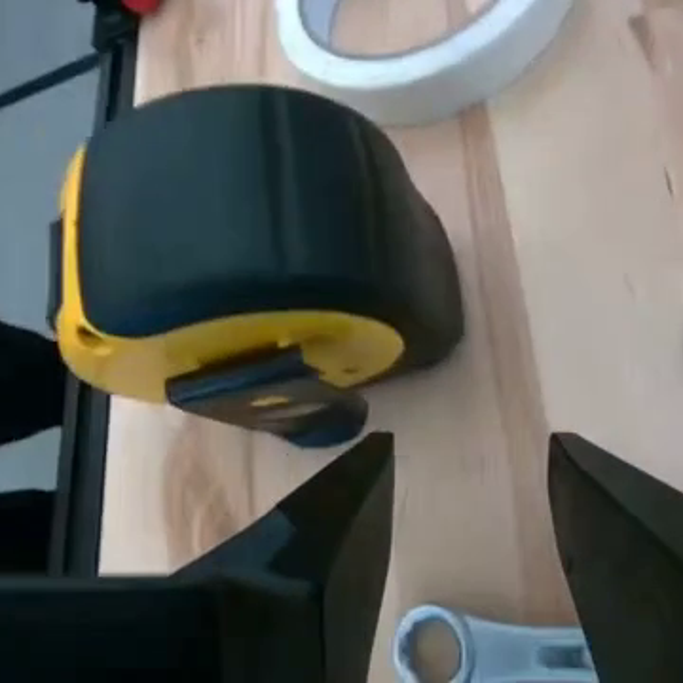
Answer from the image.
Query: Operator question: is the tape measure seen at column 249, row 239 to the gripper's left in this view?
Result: yes
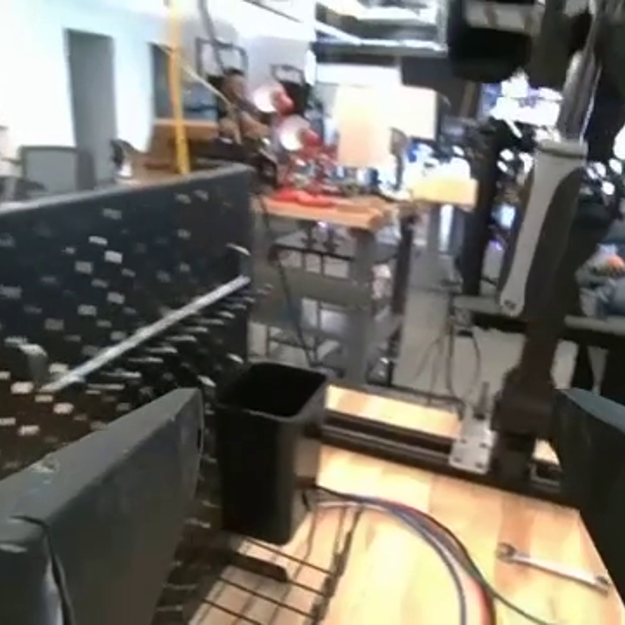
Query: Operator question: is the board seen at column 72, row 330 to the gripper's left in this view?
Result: yes
